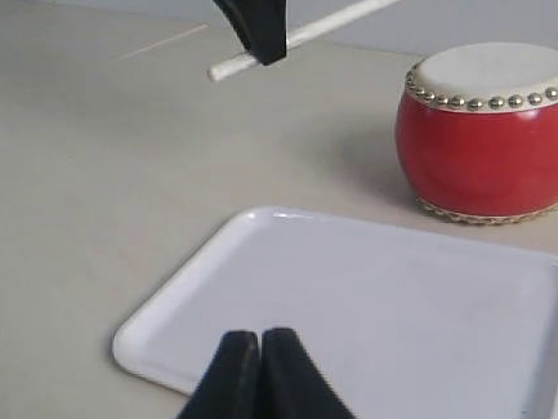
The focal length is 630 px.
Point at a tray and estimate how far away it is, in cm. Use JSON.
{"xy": [447, 341], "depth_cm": 38.4}
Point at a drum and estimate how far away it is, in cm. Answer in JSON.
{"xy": [492, 129], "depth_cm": 43.2}
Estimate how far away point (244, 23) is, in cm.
47.5
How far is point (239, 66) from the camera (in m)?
0.501
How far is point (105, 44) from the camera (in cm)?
107.8
